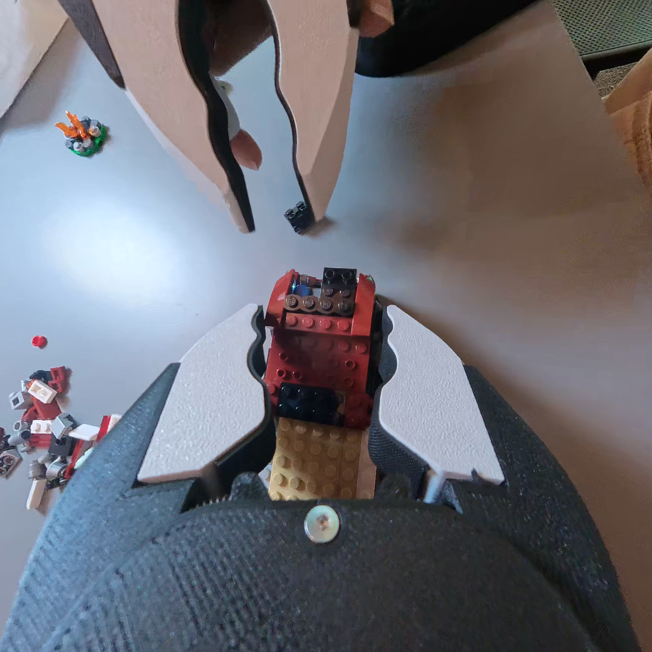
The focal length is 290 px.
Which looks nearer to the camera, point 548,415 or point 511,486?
point 511,486

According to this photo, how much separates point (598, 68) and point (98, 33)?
38.4 cm

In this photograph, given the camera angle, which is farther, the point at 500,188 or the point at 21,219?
the point at 21,219

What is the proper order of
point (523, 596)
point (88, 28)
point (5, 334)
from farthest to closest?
1. point (5, 334)
2. point (88, 28)
3. point (523, 596)

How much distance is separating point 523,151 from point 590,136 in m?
0.03

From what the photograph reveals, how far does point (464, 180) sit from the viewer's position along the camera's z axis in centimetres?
16.9

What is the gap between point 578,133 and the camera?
16.2cm

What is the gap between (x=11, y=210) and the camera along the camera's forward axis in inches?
9.26

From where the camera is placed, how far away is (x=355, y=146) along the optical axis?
18.8cm

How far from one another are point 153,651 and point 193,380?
0.06 meters

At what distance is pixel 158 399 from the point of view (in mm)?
78

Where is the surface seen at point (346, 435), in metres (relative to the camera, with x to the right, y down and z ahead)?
(0.009, 0.050, 0.130)

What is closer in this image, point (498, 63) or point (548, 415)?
point (548, 415)

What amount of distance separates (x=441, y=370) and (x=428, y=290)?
8.0 cm

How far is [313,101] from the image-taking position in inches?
3.56

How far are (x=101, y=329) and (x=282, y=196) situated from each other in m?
0.15

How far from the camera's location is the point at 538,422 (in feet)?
0.45

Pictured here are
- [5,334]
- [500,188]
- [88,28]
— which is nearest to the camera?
[88,28]

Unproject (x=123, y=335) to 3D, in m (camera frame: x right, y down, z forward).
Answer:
(-0.135, 0.007, 0.190)

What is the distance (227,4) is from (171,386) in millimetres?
146

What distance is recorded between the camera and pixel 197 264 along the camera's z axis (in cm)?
19.1

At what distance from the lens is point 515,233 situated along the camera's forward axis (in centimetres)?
15.7

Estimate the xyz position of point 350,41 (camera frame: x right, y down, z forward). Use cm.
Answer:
(0.7, -8.3, 8.4)
